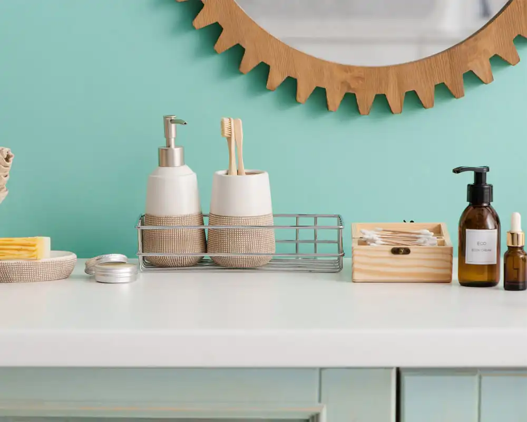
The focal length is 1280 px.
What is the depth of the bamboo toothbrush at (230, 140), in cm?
154.1
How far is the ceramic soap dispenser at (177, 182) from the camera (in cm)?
154.1
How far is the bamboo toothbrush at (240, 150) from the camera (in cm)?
154.3
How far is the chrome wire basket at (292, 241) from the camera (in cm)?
158.4
